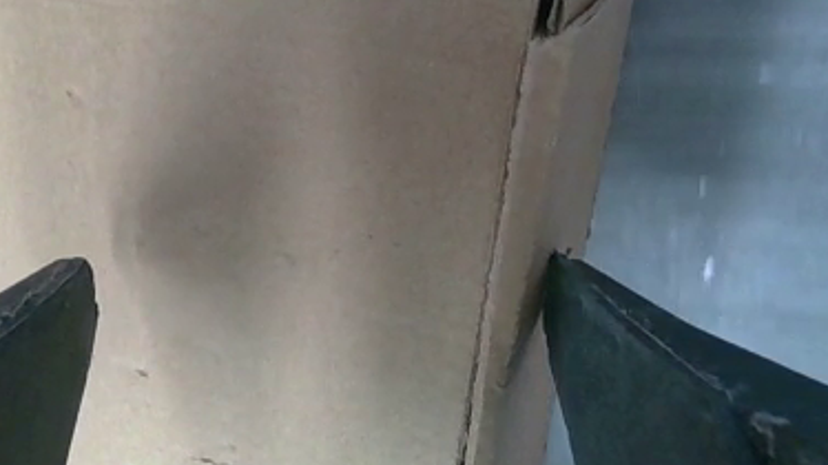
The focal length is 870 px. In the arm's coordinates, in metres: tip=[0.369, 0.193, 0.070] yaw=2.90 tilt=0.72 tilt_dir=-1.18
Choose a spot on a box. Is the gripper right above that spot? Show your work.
Box: at (313, 140)
Where the gripper would land: (309, 271)
Error right in the picture ≈ 0.005 m
Error up in the picture ≈ 0.026 m
Picture right, in the arm's axes = (cos(yaw), sin(yaw)) = (cos(2.90), sin(2.90)) = (-0.971, 0.239)
Picture up, in the arm's axes = (-sin(yaw), cos(yaw)) = (-0.239, -0.971)
Move = error right × picture right + error up × picture up = 0.005 × (-0.971, 0.239) + 0.026 × (-0.239, -0.971) = (-0.011, -0.024) m
Target = tip + move = (0.369, 0.193) + (-0.011, -0.024) = (0.358, 0.169) m
Distance to move = √((-0.011)² + (-0.024)²) = 0.026 m
Lined up (within 0.02 m)? 0.026 ≥ 0.02, so no
